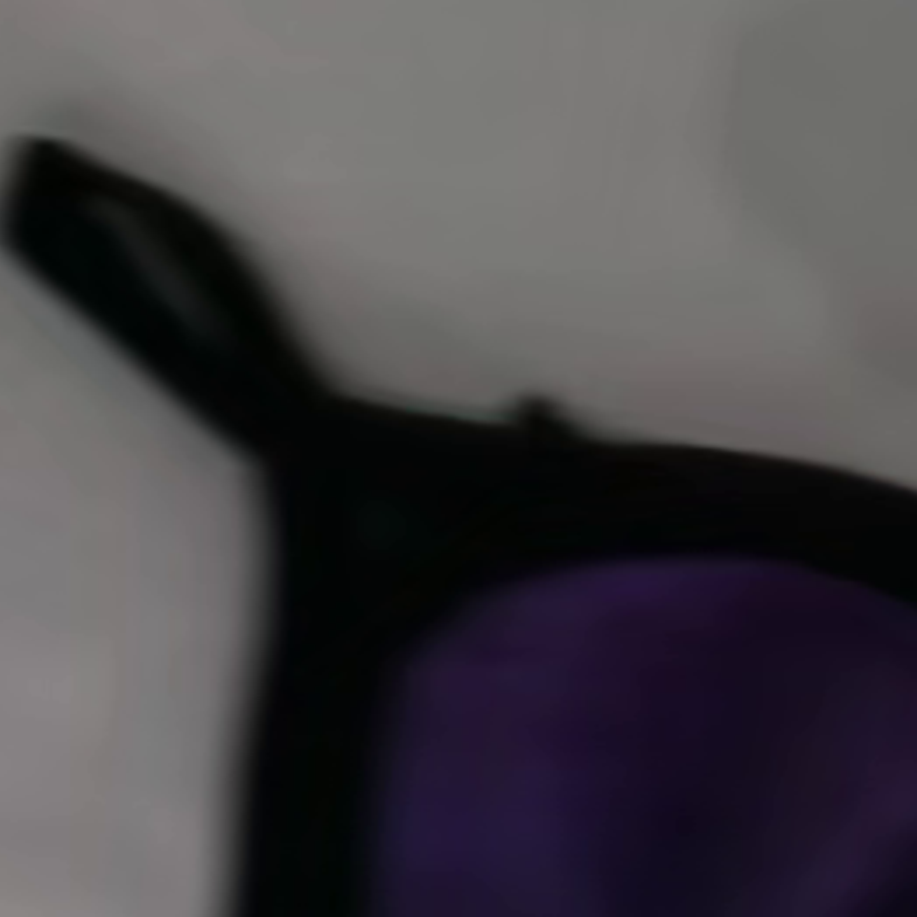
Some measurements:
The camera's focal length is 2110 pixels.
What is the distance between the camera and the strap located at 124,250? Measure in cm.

26.9 centimeters from the camera.

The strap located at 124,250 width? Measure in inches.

Around 0.8 inches, I'd say.

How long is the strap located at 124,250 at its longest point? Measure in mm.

Looks like 50 millimeters.

